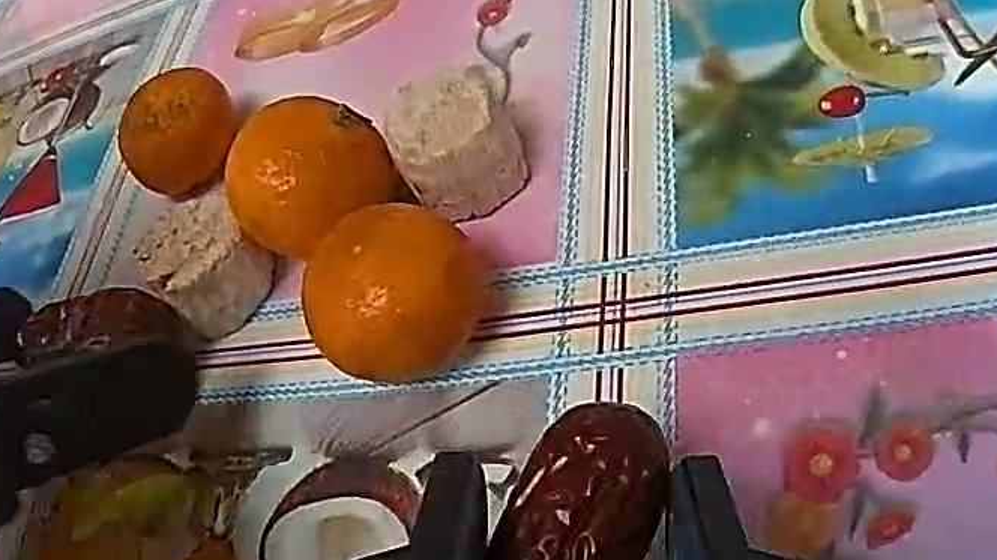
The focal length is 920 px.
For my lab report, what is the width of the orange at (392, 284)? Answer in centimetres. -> About 3.2cm across.
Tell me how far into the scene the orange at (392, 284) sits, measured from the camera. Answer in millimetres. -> Roughly 153mm from the viewpoint.
